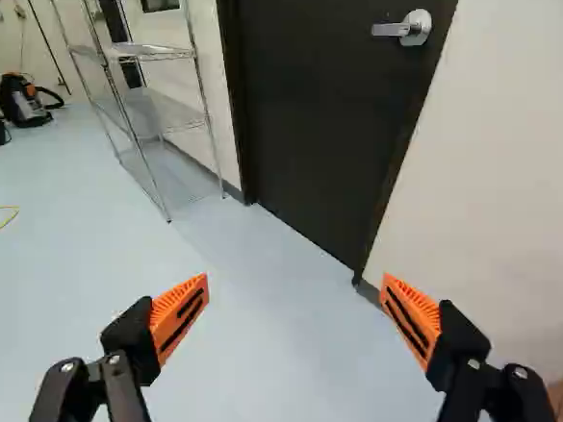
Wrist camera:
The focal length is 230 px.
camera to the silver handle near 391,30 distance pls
60.1 cm.
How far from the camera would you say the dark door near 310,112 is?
94.8 cm.
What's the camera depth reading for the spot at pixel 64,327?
93.9 cm.
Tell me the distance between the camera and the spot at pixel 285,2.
84.8 cm.
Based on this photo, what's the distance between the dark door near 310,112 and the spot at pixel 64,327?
134.9 cm.
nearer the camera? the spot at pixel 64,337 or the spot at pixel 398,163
The spot at pixel 398,163.
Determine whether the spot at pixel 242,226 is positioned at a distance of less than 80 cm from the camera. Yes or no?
No.
